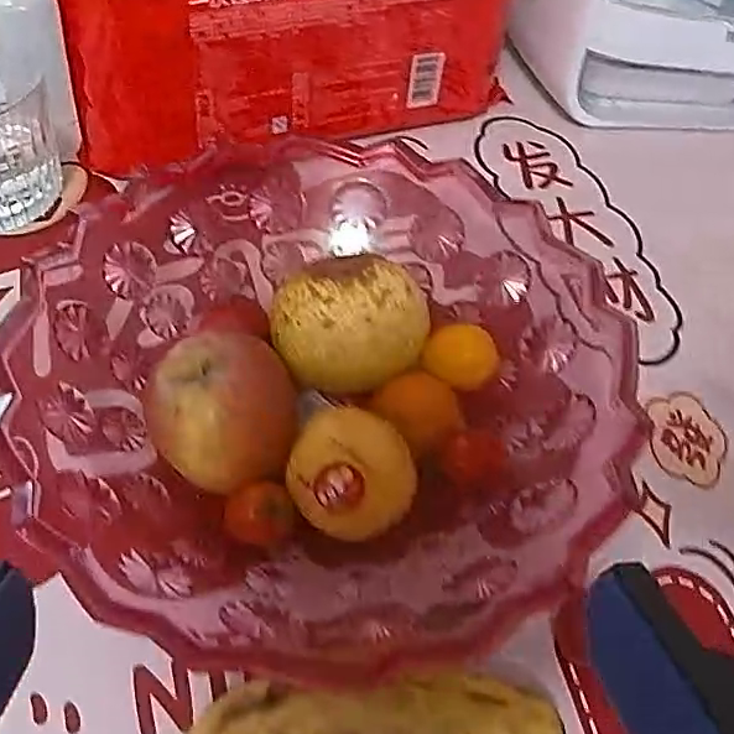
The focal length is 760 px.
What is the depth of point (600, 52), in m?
0.452
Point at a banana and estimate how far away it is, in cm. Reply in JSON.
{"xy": [260, 727], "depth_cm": 25.2}
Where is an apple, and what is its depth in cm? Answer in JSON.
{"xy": [219, 402], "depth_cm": 30.0}
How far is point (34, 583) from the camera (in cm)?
31.3
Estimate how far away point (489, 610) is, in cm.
24.7
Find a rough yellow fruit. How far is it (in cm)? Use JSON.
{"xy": [350, 475], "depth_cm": 28.9}
